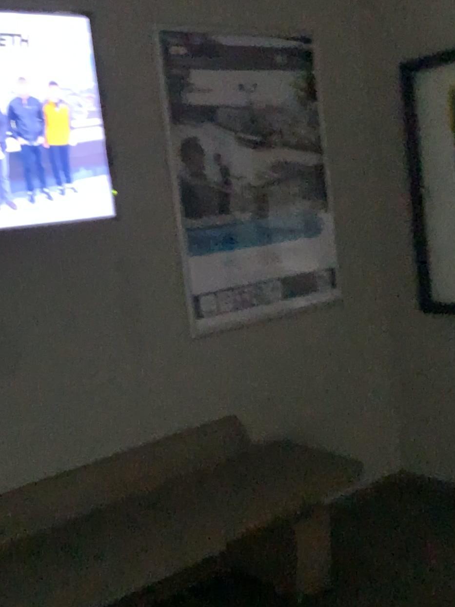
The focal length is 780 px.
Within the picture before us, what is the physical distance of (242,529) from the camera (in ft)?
8.49

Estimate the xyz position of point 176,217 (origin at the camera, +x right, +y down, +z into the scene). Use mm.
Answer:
(-200, -335, 3056)

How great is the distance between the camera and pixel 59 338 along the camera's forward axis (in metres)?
2.78

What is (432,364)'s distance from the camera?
363 cm

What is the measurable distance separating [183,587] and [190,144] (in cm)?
173

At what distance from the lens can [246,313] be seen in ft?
10.8

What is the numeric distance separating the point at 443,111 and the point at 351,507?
1.83 meters

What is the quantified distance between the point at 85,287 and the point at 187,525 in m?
0.91

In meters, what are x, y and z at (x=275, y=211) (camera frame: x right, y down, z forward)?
(0.21, -0.40, 3.37)

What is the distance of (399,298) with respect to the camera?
12.2 feet

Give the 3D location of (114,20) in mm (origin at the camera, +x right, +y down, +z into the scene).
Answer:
(-416, -1037, 2848)

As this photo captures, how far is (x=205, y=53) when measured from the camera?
3124 millimetres

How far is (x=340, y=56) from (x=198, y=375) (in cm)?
161

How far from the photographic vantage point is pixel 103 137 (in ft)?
9.23

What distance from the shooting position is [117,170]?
9.43 feet

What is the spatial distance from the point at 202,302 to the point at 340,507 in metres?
1.23

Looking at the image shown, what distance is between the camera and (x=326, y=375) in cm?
361

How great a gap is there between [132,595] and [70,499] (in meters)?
0.47
